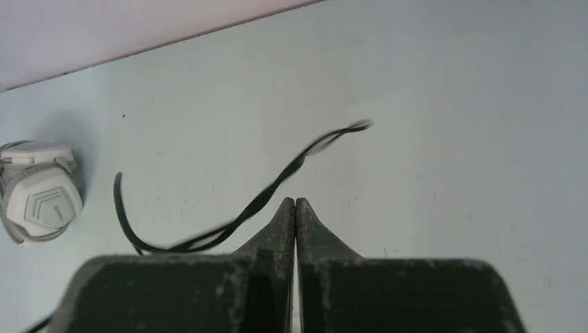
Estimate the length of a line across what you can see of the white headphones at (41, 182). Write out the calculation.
True span: about 16.0 cm
Opposite edges: (41, 143), (41, 241)
Span in pixels = 241 - 143 = 98 px
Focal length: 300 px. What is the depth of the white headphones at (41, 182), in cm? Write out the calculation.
Depth = focal length * true span / span in pixels = 300 * 16.0 / 98 = 49.0 cm
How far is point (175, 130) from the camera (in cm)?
45.4
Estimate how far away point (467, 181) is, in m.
0.295
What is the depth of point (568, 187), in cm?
26.4
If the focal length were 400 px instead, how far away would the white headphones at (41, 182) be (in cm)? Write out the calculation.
Depth = focal length * true span / span in pixels = 400 * 16.0 / 98 = 65.3 cm
